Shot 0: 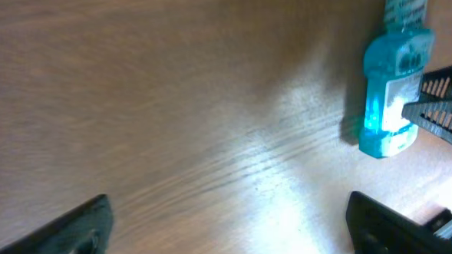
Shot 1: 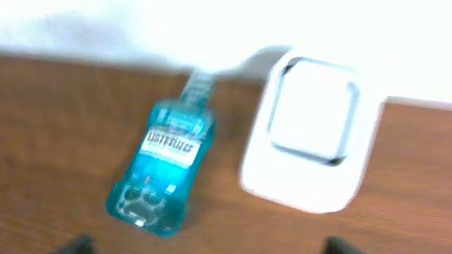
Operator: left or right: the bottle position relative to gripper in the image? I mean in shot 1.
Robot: left
